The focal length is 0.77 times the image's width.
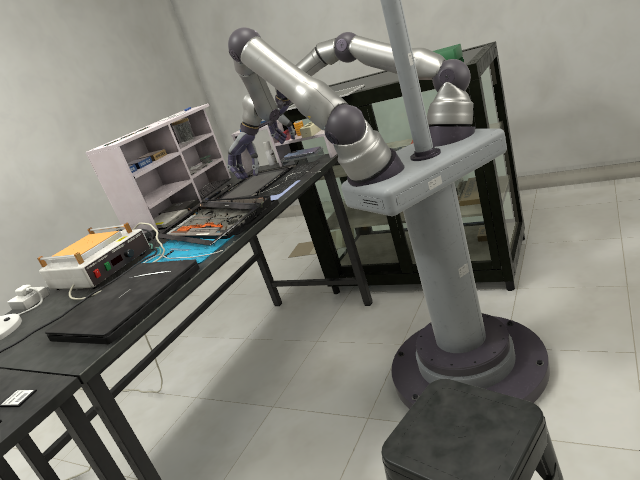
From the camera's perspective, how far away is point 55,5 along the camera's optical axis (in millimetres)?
2717

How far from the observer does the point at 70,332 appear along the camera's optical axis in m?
1.152

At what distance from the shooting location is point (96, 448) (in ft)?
3.501

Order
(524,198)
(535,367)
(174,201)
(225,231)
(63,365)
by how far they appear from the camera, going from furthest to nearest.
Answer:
(524,198) > (174,201) > (535,367) > (225,231) > (63,365)

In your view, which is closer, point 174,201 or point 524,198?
point 174,201

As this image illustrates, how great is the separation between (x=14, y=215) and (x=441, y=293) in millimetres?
2107

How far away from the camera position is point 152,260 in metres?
1.528

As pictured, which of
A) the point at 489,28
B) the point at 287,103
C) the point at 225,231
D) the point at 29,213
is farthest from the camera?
the point at 489,28

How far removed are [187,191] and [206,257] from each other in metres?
0.699

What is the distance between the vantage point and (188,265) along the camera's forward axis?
51.99 inches

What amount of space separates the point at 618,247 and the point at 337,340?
1.306 meters

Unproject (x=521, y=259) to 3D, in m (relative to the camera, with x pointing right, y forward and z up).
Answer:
(0.950, 2.337, -0.092)

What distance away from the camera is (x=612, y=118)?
2.671m

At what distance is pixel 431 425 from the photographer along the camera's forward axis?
1.014 meters

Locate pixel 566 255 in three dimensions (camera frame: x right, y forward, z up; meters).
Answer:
(1.121, 2.254, -0.070)

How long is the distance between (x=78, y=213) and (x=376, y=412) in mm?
1989

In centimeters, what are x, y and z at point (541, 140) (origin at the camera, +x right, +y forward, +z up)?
(128.4, 287.4, 57.7)

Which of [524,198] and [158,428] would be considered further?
[524,198]

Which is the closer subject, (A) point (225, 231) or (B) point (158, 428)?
(A) point (225, 231)

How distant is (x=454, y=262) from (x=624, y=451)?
66.8 centimetres

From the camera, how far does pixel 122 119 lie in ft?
9.987

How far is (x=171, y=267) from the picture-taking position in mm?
1346

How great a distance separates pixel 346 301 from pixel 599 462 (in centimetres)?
133.5
